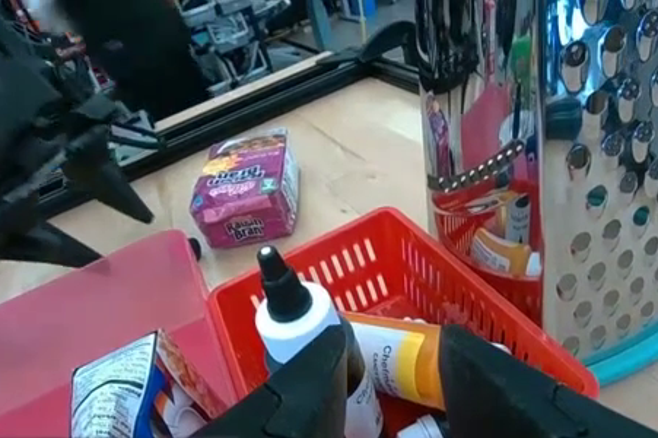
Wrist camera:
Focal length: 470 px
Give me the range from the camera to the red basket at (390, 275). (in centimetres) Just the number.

27.3

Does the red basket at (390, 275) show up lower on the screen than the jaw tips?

no

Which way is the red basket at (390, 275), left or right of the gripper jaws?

right

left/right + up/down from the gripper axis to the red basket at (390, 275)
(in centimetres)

right 1.6, then down 4.8

